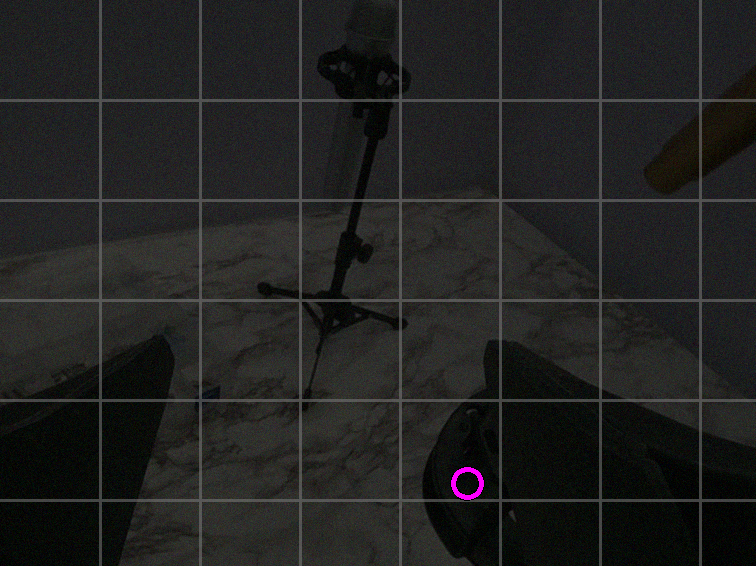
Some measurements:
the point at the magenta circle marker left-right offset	Right 2.2 inches
